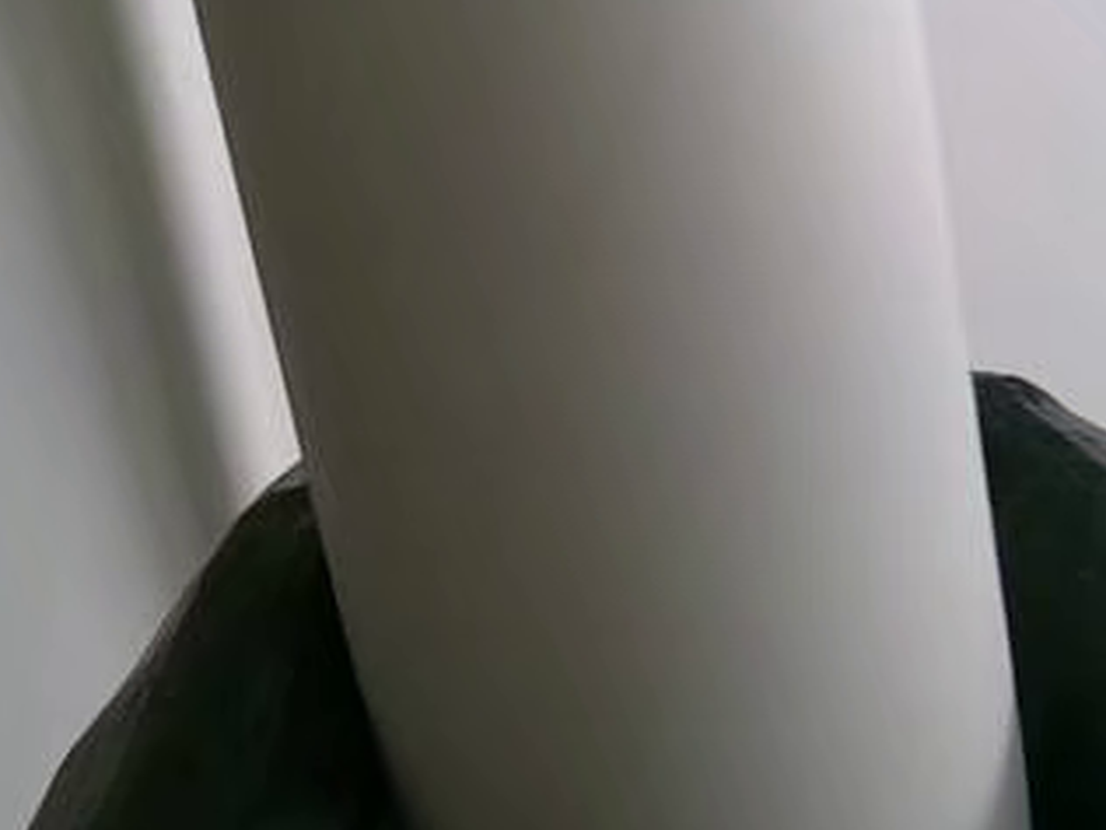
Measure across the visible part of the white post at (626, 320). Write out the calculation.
Physical span ≈ 3.2 cm
Edges: (291, 372), (952, 270)
Apparent span = √((952 - 291)² + (372 - 270)²) = 669 px
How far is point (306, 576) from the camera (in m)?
0.07
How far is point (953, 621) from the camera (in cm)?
6.3
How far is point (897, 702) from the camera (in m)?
0.06
